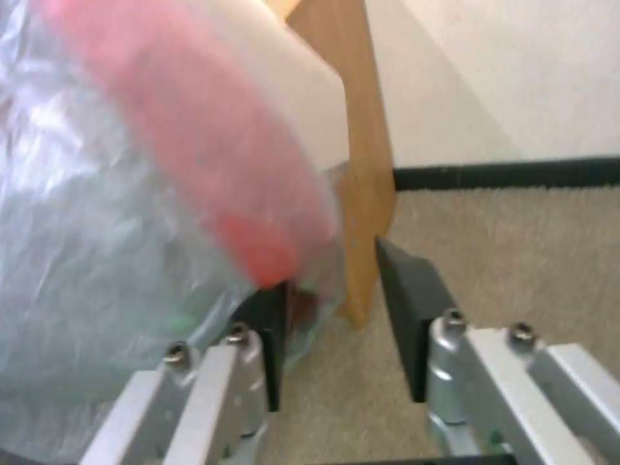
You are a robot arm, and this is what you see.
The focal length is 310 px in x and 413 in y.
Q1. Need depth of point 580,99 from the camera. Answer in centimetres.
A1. Looks like 58.4 cm.

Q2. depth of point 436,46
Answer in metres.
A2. Roughly 0.621 m.

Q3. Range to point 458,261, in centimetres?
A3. Roughly 65.3 cm from the viewpoint.

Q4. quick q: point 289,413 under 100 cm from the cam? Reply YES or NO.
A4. YES

